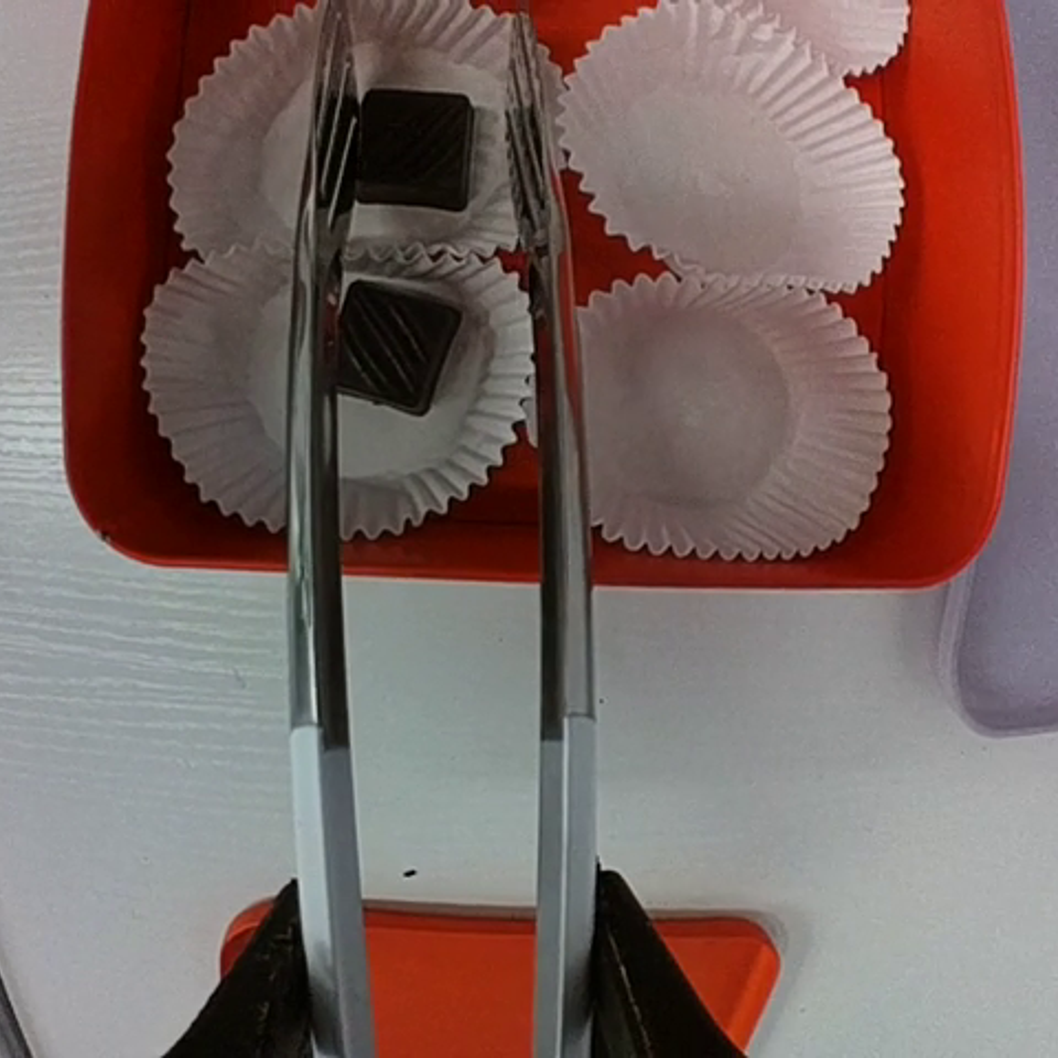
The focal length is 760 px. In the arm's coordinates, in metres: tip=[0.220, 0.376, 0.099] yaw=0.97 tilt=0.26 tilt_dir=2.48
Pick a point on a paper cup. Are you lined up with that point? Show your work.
Paper cup: at (719, 144)
Spot straight below the gripper: (438, 652)
Offset right in the picture ≈ 0.067 m
Offset up in the picture ≈ 0.127 m
Picture right, in the arm's axes = (cos(yaw), sin(yaw)) = (cos(0.97), sin(0.97)) = (0.565, 0.825)
Picture up, in the arm's axes = (-sin(yaw), cos(yaw)) = (-0.825, 0.565)
Move = offset right × picture right + offset up × picture up = 0.067 × (0.565, 0.825) + 0.127 × (-0.825, 0.565) = (-0.067, 0.127) m
New position = tip + move = (0.220, 0.376) + (-0.067, 0.127) = (0.153, 0.503) m
Distance to move = √((-0.067)² + 0.127²) = 0.144 m
Lined up (within 0.02 m)? 0.144 ≥ 0.02, so no
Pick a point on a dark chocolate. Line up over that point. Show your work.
Dark chocolate: at (395, 331)
Spot straight below the gripper: (438, 652)
Offset right in the picture ≈ -0.009 m
Offset up in the picture ≈ 0.080 m
Picture right, in the arm's axes = (cos(yaw), sin(yaw)) = (cos(0.97), sin(0.97)) = (0.565, 0.825)
Picture up, in the arm's axes = (-sin(yaw), cos(yaw)) = (-0.825, 0.565)
Move = offset right × picture right + offset up × picture up = -0.009 × (0.565, 0.825) + 0.080 × (-0.825, 0.565) = (-0.071, 0.038) m
New position = tip + move = (0.220, 0.376) + (-0.071, 0.038) = (0.149, 0.414) m
Distance to move = √((-0.071)² + 0.038²) = 0.081 m
Lined up to begin with (within 0.02 m)? 0.081 ≥ 0.02, so no
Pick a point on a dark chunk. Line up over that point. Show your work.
Dark chunk: at (415, 133)
Spot straight below the gripper: (438, 652)
Offset right in the picture ≈ -0.004 m
Offset up in the picture ≈ 0.124 m
Picture right, in the arm's axes = (cos(yaw), sin(yaw)) = (cos(0.97), sin(0.97)) = (0.565, 0.825)
Picture up, in the arm's axes = (-sin(yaw), cos(yaw)) = (-0.825, 0.565)
Move = offset right × picture right + offset up × picture up = -0.004 × (0.565, 0.825) + 0.124 × (-0.825, 0.565) = (-0.105, 0.067) m
New position = tip + move = (0.220, 0.376) + (-0.105, 0.067) = (0.115, 0.443) m
Distance to move = √((-0.105)² + 0.067²) = 0.125 m
Lined up to begin with (within 0.02 m)? 0.125 ≥ 0.02, so no
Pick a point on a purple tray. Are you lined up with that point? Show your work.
Purple tray: at (1056, 640)
Spot straight below the gripper: (438, 652)
Offset right in the picture ≈ 0.204 m
Offset up in the picture ≈ -0.008 m
Picture right, in the arm's axes = (cos(yaw), sin(yaw)) = (cos(0.97), sin(0.97)) = (0.565, 0.825)
Picture up, in the arm's axes = (-sin(yaw), cos(yaw)) = (-0.825, 0.565)
Move = offset right × picture right + offset up × picture up = 0.204 × (0.565, 0.825) + (-0.008) × (-0.825, 0.565) = (0.122, 0.164) m
New position = tip + move = (0.220, 0.376) + (0.122, 0.164) = (0.342, 0.540) m
Distance to move = √(0.122² + 0.164²) = 0.204 m
Lined up (within 0.02 m)? 0.204 ≥ 0.02, so no
